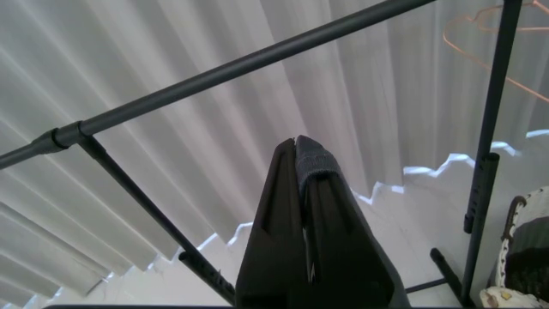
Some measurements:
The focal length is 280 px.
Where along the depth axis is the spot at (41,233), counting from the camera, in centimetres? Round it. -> The camera is 141cm from the spot at (41,233).
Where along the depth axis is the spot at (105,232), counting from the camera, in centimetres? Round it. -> The camera is 145cm from the spot at (105,232).
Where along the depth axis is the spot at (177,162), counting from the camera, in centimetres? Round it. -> The camera is 125cm from the spot at (177,162).
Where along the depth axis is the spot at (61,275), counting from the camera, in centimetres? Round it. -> The camera is 158cm from the spot at (61,275).
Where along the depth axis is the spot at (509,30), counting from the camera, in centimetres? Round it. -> The camera is 42cm from the spot at (509,30).
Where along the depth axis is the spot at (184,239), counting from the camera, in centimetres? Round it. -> The camera is 67cm from the spot at (184,239).
